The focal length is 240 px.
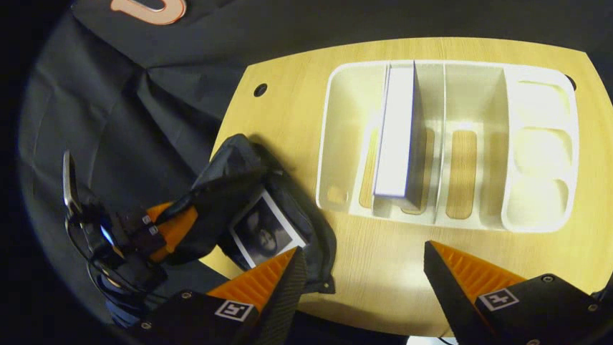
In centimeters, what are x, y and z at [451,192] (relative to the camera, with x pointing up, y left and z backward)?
(-4.4, -24.6, -33.9)

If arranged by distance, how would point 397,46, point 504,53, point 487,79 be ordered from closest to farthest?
point 487,79 < point 504,53 < point 397,46

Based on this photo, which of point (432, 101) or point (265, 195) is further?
point (265, 195)

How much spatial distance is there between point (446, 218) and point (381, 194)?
0.230 metres

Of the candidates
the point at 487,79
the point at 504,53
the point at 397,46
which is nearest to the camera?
the point at 487,79

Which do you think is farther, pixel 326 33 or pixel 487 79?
pixel 326 33

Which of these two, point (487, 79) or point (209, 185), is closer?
point (487, 79)

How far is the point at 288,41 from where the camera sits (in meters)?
0.546

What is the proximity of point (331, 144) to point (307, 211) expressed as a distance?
178 millimetres

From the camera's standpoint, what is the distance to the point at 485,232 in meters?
0.285

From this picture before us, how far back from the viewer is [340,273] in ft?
1.369

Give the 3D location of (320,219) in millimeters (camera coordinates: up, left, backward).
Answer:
(-107, -26, -454)

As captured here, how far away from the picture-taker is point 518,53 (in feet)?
0.938

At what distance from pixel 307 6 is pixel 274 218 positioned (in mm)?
518

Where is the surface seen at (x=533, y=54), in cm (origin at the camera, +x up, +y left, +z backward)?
(30.6, -50.5, -26.2)

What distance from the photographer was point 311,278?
1.369 feet

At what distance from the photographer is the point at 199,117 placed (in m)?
1.022

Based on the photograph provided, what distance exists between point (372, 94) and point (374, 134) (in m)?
0.105

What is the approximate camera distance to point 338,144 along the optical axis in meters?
0.371

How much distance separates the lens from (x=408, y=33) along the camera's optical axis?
402mm

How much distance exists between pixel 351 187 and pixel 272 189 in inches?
6.56

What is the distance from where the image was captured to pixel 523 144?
7.02 inches

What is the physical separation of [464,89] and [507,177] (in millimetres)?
162
